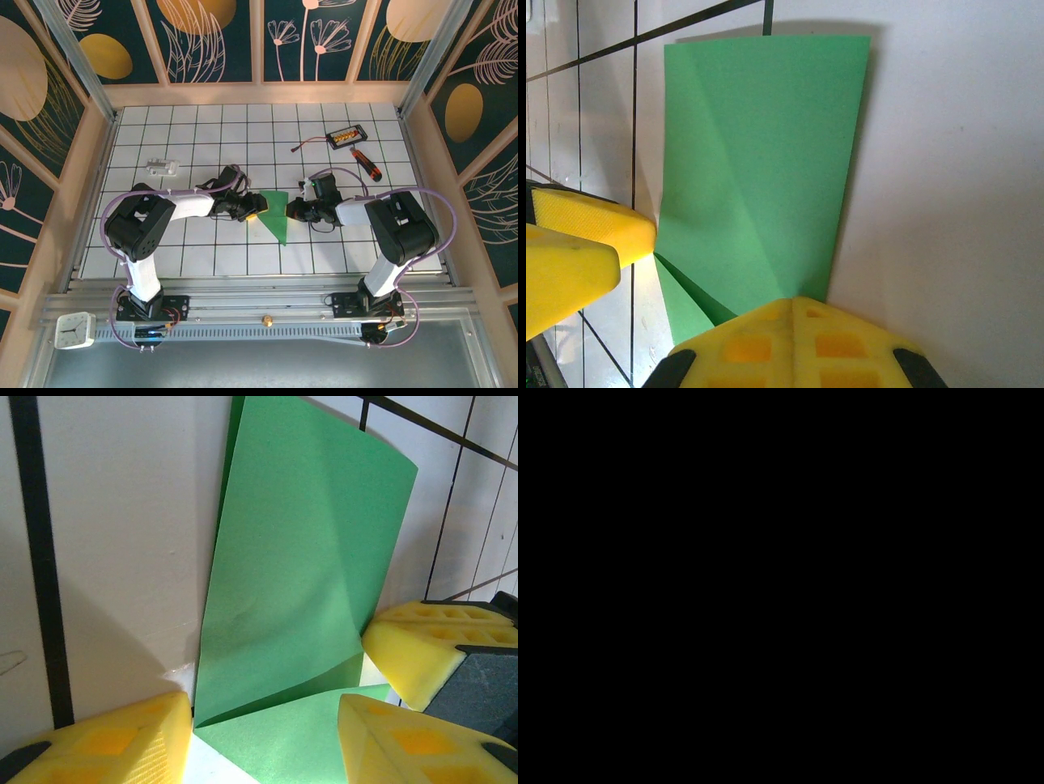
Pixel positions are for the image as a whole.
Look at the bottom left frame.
Relative to where the hand is now, is the paper at x=299, y=558 left or right?
=> right
How far must you still advance to be level with the paper at x=299, y=558 (cm)? Leave out the unit.
=> 3.4
